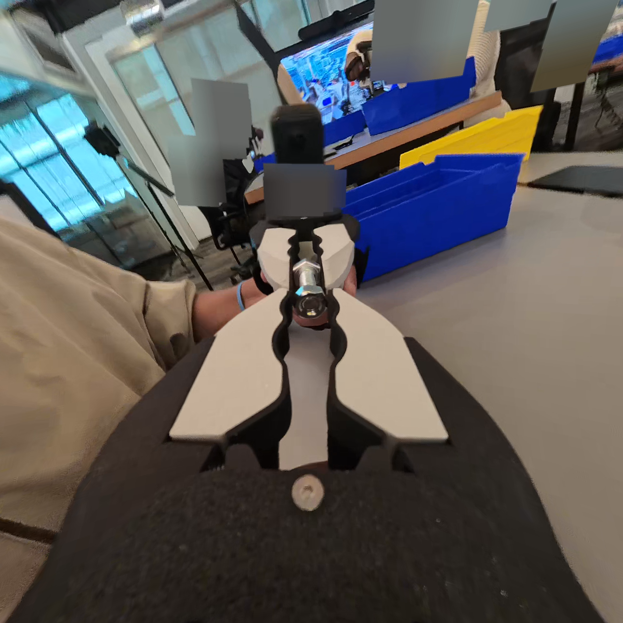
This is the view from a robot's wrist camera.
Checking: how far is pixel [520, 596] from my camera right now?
38 millimeters
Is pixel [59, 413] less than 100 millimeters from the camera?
No
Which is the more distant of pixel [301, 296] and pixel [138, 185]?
Pixel [138, 185]
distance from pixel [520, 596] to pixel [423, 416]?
33 millimeters
